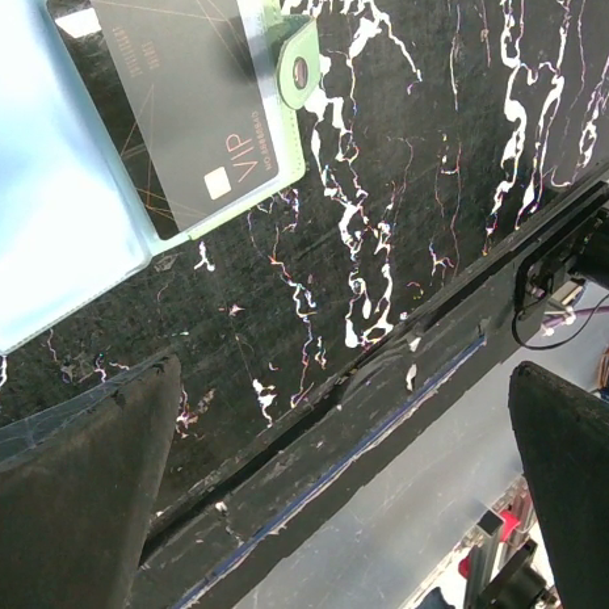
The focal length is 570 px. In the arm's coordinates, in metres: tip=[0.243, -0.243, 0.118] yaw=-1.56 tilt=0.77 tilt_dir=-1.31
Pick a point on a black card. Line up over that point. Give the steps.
Black card: at (154, 37)
Where the gripper would land: (163, 225)
Error right in the image ≈ 0.010 m
Error up in the image ≈ 0.062 m
Image right, in the arm's axes = (cos(yaw), sin(yaw)) = (cos(-1.56), sin(-1.56)) = (0.011, -1.000)
Image up, in the arm's axes = (-sin(yaw), cos(yaw)) = (1.000, 0.011)
Move = error right × image right + error up × image up = 0.010 × (0.011, -1.000) + 0.062 × (1.000, 0.011) = (0.062, -0.009) m
Goal = tip + move = (0.243, -0.243) + (0.062, -0.009) = (0.305, -0.252) m
Distance to move = √(0.062² + (-0.009)²) = 0.063 m
Lined up before moving (within 0.02 m)? 0.063 ≥ 0.02, so no
